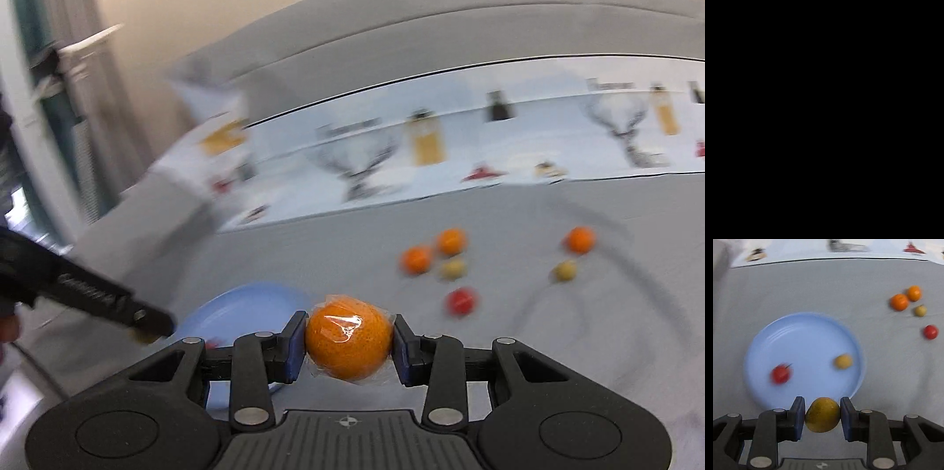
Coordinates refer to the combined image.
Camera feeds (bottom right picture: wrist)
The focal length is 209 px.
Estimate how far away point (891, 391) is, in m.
0.34
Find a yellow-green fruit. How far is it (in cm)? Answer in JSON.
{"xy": [822, 418], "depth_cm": 13.3}
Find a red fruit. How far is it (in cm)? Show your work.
Position in the image: (781, 374)
Endpoints: (770, 378), (792, 370)
Size in pixels = √((792 - 770)² + (378 - 370)²) = 23 px
Actual size ≈ 3.8 cm
Depth = focal length × actual size / size in pixels = 209 × 3.8 / 23 = 34.5 cm
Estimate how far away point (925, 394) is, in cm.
32.9
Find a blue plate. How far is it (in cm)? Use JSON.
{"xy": [801, 332], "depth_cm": 38.2}
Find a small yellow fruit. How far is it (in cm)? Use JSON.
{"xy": [843, 361], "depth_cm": 33.9}
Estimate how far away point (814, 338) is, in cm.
37.6
